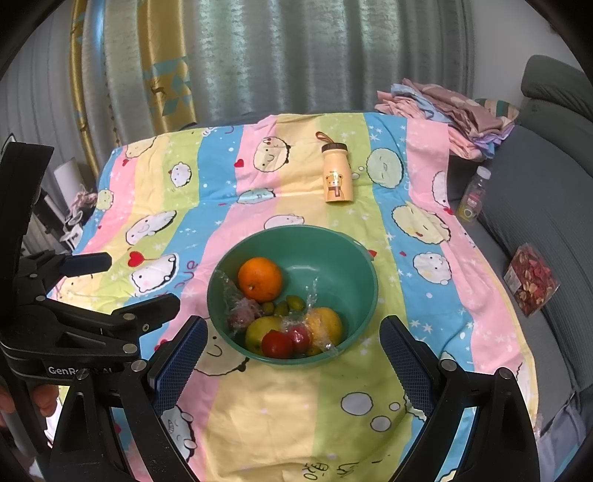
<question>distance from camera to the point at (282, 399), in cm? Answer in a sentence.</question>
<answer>The estimated depth of the point at (282, 399) from the camera is 23.0cm.</answer>
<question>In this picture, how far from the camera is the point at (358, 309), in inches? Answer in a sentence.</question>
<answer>Relative to the camera, the point at (358, 309) sits at a depth of 11.9in.</answer>
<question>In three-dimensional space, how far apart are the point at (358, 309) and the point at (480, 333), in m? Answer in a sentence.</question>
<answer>The point at (480, 333) lies at a distance from the point at (358, 309) of about 0.224m.</answer>
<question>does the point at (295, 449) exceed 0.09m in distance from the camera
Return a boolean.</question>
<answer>True</answer>
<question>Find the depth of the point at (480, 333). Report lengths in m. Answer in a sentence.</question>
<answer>The distance from the camera to the point at (480, 333) is 0.264m.</answer>
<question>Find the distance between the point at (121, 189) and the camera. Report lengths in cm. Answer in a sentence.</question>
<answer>In this image, the depth of the point at (121, 189) is roughly 59.1cm.</answer>
